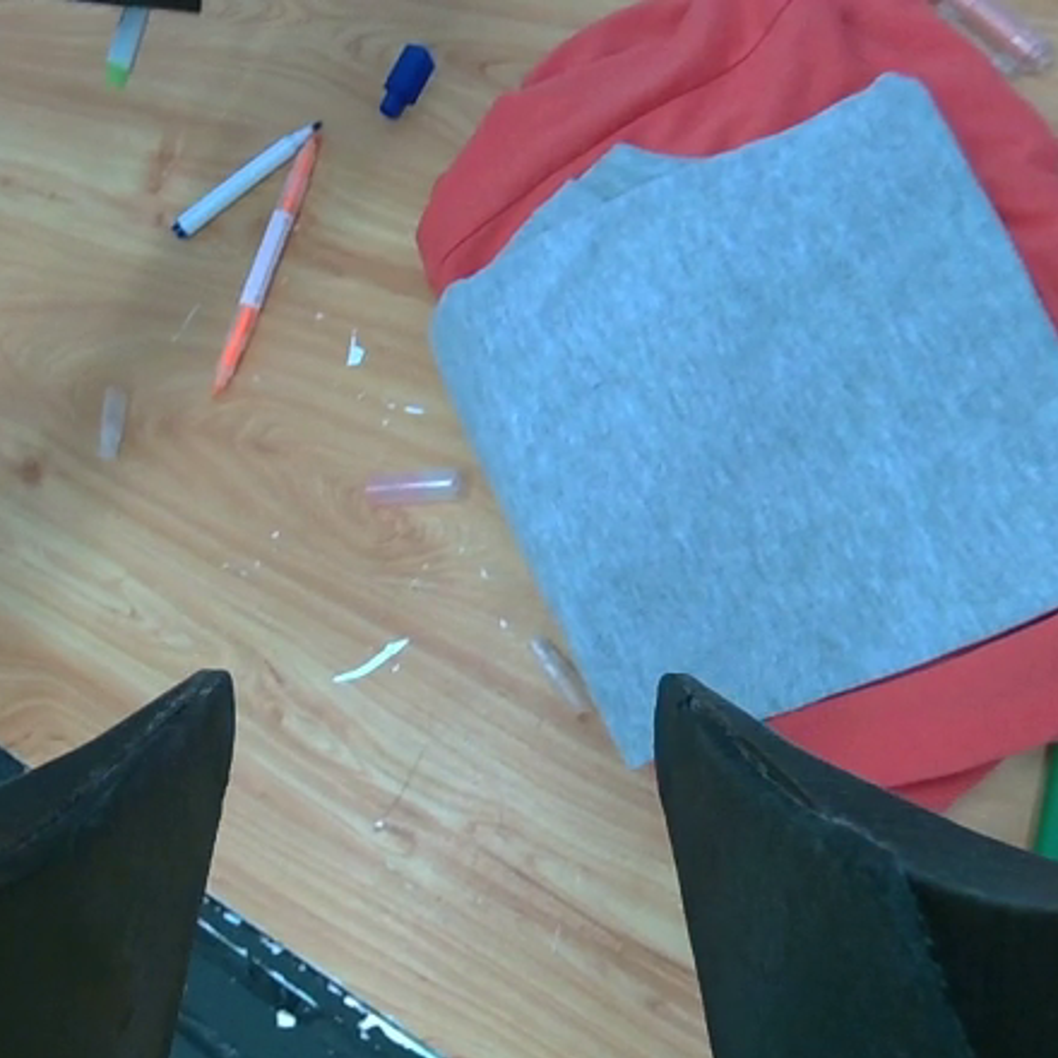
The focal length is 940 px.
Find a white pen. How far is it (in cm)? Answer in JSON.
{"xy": [289, 145], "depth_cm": 44.3}
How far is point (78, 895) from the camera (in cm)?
8.8
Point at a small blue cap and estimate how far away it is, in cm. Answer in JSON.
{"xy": [412, 73], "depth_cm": 42.6}
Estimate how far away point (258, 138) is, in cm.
45.9
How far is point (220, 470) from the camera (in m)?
0.416
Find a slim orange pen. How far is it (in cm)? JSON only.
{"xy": [294, 193], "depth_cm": 43.5}
